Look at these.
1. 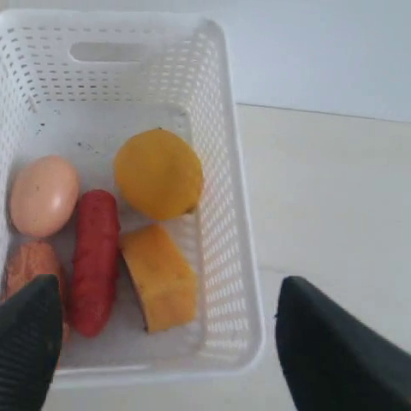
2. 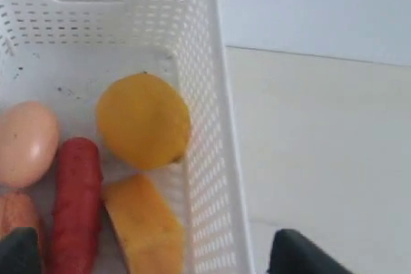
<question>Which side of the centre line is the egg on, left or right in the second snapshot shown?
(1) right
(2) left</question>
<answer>2</answer>
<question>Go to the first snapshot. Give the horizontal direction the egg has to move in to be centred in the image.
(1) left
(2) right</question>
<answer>2</answer>
